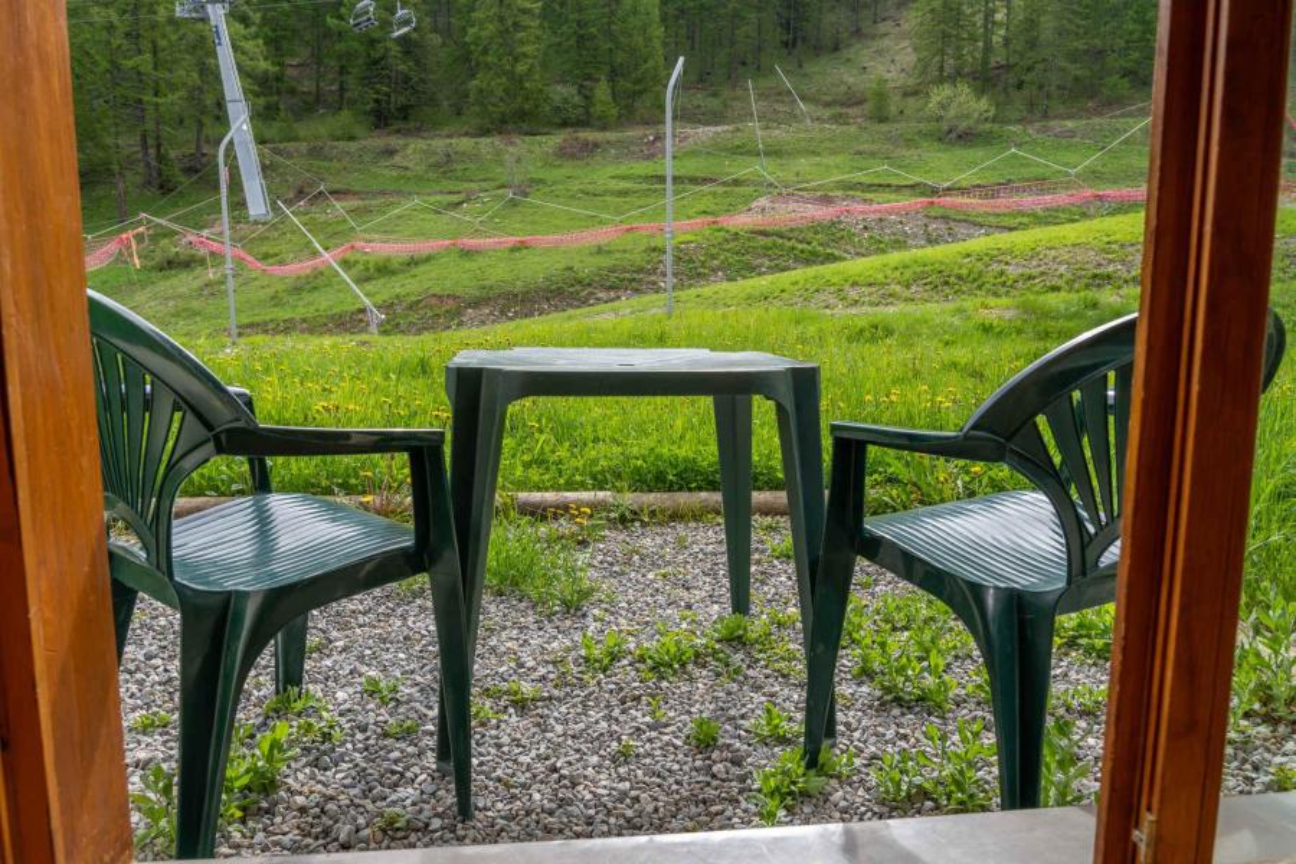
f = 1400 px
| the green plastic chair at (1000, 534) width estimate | 0.56 m |
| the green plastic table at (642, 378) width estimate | 0.82 m |
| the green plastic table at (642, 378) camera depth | 2.52 m |
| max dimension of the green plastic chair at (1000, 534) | 0.94 m |
